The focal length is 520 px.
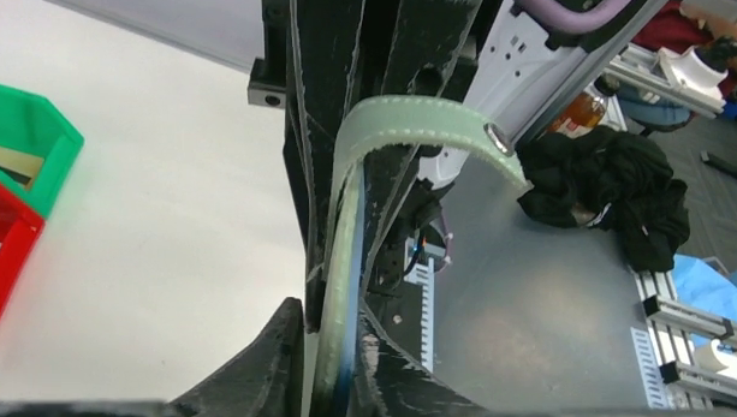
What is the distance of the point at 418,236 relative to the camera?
0.743 meters

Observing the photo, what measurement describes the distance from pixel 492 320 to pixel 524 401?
111mm

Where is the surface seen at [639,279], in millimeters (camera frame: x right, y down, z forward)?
(446, 119, 887)

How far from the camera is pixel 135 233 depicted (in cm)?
57.2

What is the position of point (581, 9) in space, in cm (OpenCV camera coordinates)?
(17.1, -16.1, 44.3)

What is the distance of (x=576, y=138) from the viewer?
3.004 feet

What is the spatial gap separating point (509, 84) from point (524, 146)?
439 millimetres

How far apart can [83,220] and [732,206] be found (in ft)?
10.815

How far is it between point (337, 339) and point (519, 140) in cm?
89.4

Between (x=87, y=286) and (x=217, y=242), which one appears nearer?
(x=87, y=286)

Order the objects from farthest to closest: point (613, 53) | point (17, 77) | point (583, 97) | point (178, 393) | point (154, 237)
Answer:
point (583, 97) → point (613, 53) → point (17, 77) → point (154, 237) → point (178, 393)

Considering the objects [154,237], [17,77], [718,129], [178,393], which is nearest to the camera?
[178,393]

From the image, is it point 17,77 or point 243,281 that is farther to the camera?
point 17,77

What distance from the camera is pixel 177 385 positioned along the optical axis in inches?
19.53

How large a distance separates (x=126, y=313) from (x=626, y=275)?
76.6 cm

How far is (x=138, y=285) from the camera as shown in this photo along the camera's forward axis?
1.771 ft

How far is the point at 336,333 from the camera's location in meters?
0.115

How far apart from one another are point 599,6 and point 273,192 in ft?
1.386

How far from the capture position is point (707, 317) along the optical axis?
85.8 cm

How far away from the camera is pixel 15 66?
2.110 feet

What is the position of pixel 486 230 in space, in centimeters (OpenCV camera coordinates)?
(17.8, 3.4, 81.1)

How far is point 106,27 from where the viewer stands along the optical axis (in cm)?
74.7

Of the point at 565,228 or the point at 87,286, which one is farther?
the point at 565,228
